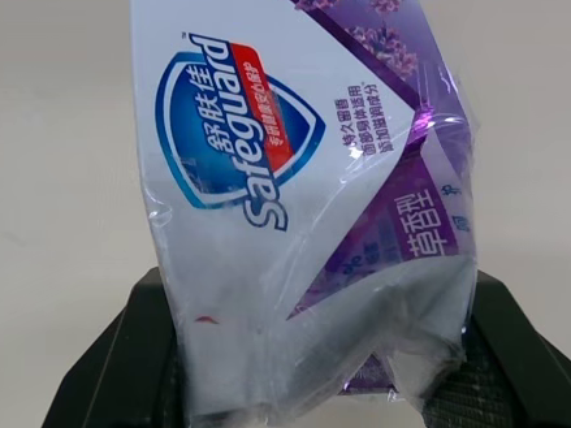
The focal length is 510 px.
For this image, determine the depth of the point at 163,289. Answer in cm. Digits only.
7.6
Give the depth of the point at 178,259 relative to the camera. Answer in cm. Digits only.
6.9
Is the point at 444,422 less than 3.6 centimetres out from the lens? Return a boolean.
false
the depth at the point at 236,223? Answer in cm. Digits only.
7.2
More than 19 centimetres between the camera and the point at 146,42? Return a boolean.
false
